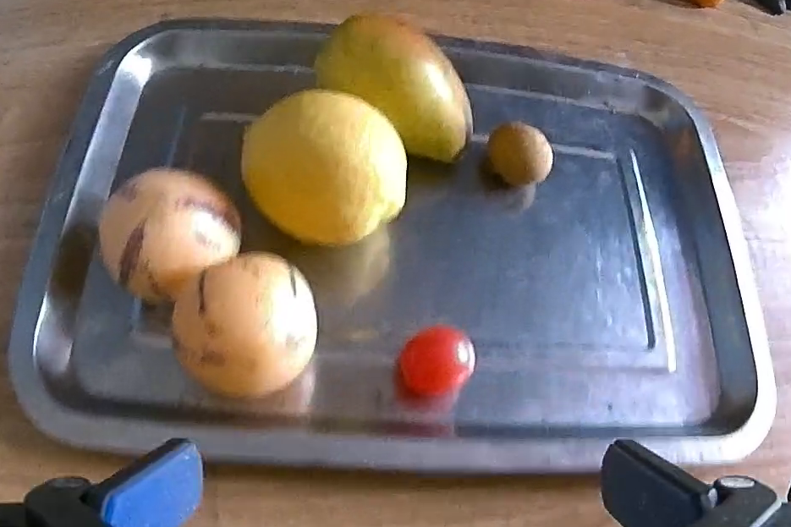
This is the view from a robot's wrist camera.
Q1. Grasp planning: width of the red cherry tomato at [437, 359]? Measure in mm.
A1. 26mm

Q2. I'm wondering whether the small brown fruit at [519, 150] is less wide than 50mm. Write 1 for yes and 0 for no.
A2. 1

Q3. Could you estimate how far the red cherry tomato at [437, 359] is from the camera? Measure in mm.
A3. 216mm

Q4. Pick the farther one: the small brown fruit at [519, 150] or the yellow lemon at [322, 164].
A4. the small brown fruit

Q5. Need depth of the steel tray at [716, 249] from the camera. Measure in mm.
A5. 269mm

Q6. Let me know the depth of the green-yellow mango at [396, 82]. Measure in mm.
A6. 236mm

